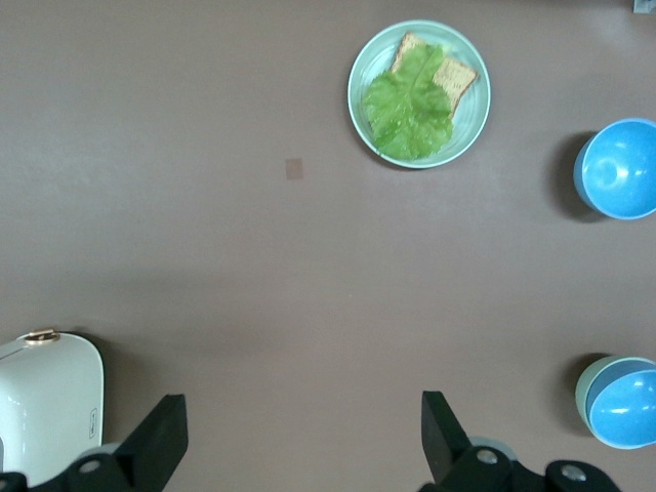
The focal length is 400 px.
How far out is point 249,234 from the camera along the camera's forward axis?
57.6 cm

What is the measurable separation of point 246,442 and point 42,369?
295 millimetres

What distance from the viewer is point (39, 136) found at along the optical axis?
556 millimetres

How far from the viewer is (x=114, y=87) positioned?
1.813 feet

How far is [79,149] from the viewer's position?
22.01 inches

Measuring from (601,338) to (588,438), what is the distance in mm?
161

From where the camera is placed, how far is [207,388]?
1.953ft

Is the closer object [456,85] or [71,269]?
[456,85]

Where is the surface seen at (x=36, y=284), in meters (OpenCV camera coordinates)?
(-0.430, 0.050, 0.575)

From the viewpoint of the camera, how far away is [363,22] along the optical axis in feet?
1.811

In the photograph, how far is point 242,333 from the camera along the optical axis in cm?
58.9

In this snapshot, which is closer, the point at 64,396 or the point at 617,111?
the point at 64,396

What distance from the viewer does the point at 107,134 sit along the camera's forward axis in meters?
0.558

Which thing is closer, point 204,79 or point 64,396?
point 64,396

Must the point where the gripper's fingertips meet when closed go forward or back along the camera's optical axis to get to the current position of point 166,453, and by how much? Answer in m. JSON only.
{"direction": "back", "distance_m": 0.033}

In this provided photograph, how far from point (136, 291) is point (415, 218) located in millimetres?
421

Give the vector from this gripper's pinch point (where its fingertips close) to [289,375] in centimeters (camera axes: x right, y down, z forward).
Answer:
(-5.2, 12.6, 43.2)

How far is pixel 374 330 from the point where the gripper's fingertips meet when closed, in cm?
43.9

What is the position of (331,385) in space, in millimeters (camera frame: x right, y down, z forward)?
(1, 205, 599)

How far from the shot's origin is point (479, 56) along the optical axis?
1.745 ft

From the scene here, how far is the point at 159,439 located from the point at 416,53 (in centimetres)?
54.6

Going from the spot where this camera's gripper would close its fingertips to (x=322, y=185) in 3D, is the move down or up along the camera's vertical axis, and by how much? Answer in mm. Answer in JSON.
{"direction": "up", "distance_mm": 156}

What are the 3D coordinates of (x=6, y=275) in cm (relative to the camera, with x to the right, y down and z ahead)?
(-47.2, 3.6, 57.2)

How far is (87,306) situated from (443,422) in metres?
0.603

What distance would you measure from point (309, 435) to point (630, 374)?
45.7 centimetres
